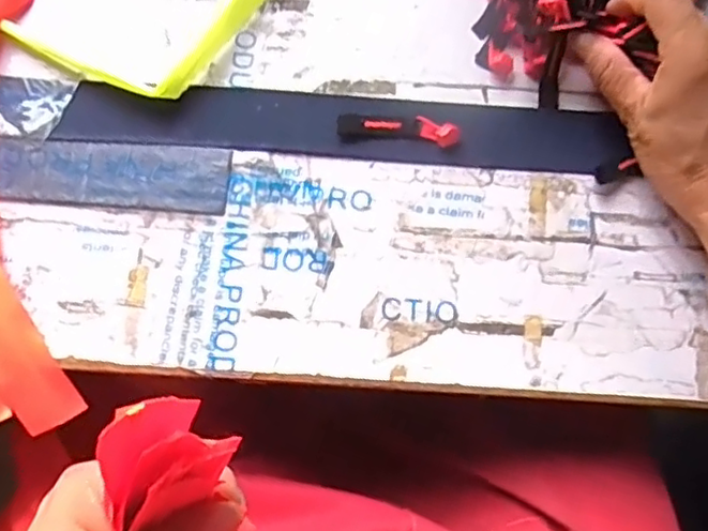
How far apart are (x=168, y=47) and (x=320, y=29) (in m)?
0.092

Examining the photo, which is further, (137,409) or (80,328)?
(80,328)

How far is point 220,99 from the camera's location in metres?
0.394

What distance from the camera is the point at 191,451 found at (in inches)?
10.64

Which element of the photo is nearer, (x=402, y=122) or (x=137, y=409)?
(x=137, y=409)

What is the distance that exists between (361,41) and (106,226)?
18.5cm

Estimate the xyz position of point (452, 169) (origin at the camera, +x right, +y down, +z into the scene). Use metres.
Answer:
(0.057, -0.056, 0.389)

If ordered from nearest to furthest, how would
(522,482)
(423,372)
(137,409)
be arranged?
1. (137,409)
2. (423,372)
3. (522,482)

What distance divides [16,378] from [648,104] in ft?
1.201

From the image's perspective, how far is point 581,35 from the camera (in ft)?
1.232

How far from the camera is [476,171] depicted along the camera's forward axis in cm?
38.8

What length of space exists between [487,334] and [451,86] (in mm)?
149

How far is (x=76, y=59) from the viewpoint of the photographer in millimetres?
399

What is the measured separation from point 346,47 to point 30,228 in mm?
211

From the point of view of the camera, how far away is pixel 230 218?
381mm

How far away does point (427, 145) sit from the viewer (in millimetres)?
390

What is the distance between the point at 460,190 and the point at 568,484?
0.188 m

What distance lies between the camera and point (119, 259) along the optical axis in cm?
37.5

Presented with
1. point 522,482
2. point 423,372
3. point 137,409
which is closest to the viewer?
point 137,409

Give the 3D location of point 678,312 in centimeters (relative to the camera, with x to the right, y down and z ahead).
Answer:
(18.1, 2.6, 37.4)

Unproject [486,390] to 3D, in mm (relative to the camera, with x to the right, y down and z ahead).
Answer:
(72, 68, 365)

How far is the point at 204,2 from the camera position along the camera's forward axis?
40.9cm
